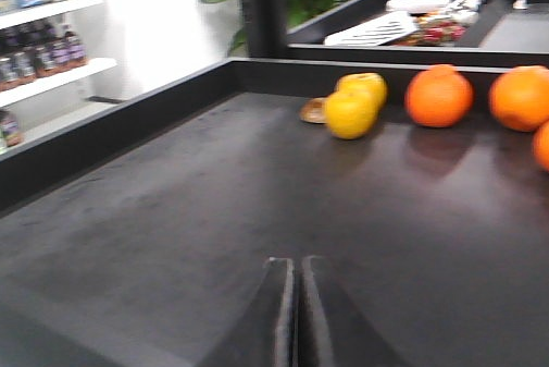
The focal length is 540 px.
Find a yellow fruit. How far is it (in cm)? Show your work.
Location: (350, 109)
Edges: (324, 113), (376, 113)
Size in the image = 376 − 324 = 52 px
Real size ≈ 8.5 cm
Depth = focal length × real size / size in the image = 540 × 8.5 / 52 = 88.3 cm
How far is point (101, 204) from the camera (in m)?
0.76
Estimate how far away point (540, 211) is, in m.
0.62
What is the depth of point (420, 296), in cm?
51.4
